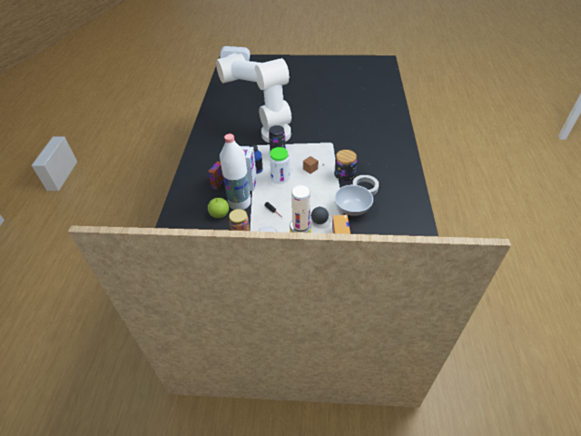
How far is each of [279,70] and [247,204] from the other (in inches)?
22.07

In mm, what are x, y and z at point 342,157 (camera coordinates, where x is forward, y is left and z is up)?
(1656, -206, 238)

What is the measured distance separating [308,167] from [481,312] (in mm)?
1124

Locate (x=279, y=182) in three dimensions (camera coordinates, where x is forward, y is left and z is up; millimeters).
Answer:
(1700, 46, 145)

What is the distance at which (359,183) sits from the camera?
1.705 metres

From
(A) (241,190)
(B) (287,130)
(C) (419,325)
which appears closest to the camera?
(C) (419,325)

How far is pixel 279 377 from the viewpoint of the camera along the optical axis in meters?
1.603

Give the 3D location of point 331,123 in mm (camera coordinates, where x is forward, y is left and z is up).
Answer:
(1998, -197, 451)

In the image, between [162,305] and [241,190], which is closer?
[162,305]

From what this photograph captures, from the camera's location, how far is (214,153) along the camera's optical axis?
1862mm

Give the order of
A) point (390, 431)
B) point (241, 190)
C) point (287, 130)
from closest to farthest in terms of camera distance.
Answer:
1. point (241, 190)
2. point (390, 431)
3. point (287, 130)

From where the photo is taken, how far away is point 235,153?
144.1 cm

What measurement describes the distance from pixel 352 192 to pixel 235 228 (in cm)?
49.9

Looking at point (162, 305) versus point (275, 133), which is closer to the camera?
point (162, 305)

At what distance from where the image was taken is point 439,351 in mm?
1373

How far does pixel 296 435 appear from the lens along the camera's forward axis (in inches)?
66.11

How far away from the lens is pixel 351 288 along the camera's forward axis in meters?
1.137

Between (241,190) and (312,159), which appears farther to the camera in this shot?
(312,159)

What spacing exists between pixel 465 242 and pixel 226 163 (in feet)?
2.701

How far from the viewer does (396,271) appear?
3.506 feet

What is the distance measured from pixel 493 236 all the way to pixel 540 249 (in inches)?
9.59

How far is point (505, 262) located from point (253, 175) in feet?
4.815

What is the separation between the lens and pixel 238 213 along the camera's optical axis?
1.403m
